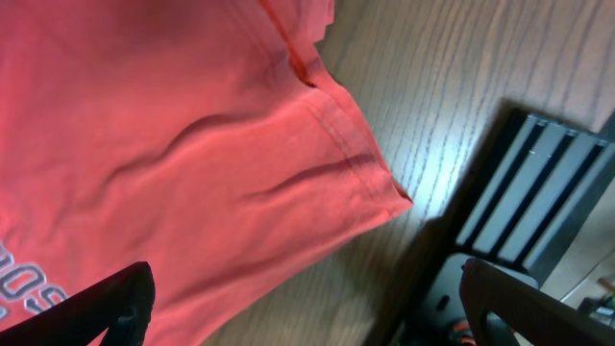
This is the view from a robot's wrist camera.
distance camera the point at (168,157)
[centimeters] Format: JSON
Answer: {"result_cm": 24.6}
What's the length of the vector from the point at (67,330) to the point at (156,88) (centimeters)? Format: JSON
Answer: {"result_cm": 20.0}
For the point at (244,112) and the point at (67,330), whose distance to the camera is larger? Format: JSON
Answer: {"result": "point at (244,112)"}
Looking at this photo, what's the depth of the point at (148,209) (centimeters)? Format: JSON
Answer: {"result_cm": 26.5}
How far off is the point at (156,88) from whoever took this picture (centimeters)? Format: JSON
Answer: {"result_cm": 22.9}
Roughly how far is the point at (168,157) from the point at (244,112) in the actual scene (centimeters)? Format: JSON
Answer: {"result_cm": 7.3}
